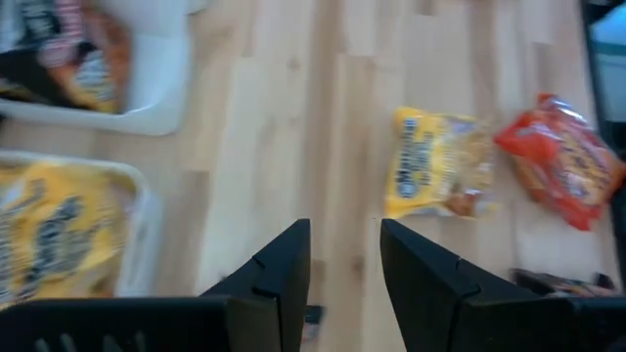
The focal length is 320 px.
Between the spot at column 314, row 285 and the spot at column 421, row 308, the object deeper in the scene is the spot at column 314, row 285.
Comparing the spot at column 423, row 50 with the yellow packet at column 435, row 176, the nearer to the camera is the yellow packet at column 435, row 176.
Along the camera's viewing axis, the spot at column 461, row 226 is 38.0 centimeters out.
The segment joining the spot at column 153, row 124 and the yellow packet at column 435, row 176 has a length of 30.3 centimeters.
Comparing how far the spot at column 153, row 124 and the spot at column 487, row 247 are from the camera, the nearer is the spot at column 153, row 124.
